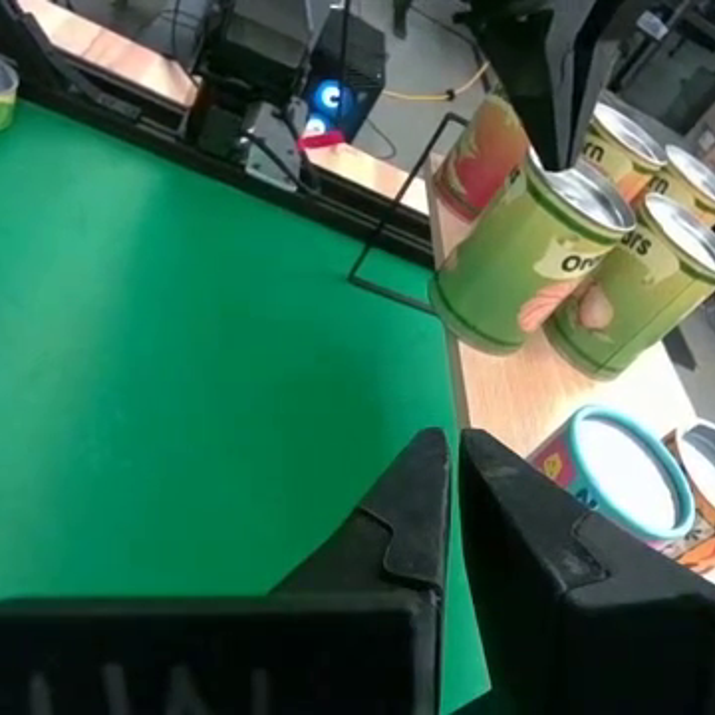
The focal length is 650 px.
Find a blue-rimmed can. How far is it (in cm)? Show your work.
Location: (604, 457)
Edge pixels: (559, 429), (692, 517)
Span in pixels = sqrt((692 - 559)^2 + (517 - 429)^2) = 159 px
Physical span ≈ 6.5 cm
Distance = focal length * physical span / span in pixels = 650 * 6.5 / 159 = 26.6 cm
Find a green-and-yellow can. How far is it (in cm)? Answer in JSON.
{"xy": [622, 149], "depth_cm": 43.1}
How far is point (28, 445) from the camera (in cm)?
35.4
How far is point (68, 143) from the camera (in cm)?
53.0
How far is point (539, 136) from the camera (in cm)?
29.1
